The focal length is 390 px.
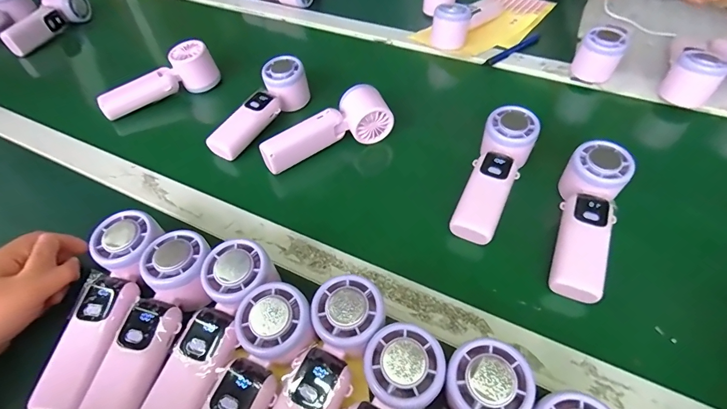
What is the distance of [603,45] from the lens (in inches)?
20.51

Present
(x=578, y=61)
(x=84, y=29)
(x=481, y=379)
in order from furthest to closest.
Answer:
(x=84, y=29)
(x=578, y=61)
(x=481, y=379)

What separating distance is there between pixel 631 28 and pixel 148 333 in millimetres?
799

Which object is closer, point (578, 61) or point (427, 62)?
point (578, 61)

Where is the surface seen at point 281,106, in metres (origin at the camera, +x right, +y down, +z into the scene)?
(-0.112, -0.135, 0.534)

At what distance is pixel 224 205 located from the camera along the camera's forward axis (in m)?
0.434

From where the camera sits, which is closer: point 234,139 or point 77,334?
point 77,334

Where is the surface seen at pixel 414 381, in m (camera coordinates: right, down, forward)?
(0.034, 0.119, 0.260)

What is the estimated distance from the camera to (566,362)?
1.028ft

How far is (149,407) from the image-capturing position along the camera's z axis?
11.07 inches

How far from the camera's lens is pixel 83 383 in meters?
0.295

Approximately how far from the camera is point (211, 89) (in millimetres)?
602

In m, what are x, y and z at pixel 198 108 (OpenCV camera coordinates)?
(-0.269, -0.156, 0.631)

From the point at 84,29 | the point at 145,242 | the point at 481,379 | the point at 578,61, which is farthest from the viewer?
the point at 84,29

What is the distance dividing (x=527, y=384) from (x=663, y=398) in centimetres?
13.0

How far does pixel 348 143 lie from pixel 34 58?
0.642 metres

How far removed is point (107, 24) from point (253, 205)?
0.605 meters

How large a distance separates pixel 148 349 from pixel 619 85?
652 millimetres

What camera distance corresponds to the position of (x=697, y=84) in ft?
1.601

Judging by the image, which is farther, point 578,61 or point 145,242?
point 578,61

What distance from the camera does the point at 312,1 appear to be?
2.479 feet

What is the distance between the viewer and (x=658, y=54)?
0.601 m

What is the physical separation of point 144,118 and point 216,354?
1.392 ft
